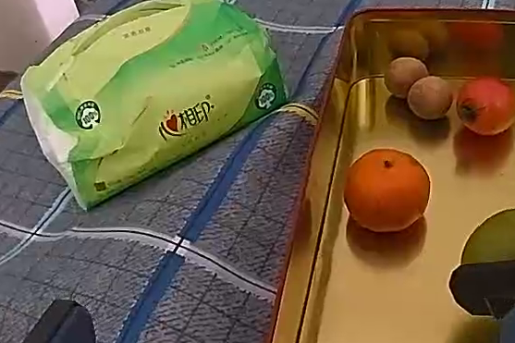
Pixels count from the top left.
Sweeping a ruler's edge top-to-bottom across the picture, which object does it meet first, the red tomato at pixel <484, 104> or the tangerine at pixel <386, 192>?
the red tomato
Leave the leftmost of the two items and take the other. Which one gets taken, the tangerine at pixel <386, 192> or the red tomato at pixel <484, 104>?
the red tomato
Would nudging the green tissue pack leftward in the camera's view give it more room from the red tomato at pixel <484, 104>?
yes
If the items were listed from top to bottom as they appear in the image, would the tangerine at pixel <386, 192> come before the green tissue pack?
no
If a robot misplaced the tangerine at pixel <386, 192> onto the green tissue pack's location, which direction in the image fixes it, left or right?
right
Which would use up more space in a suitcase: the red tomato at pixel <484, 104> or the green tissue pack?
the green tissue pack
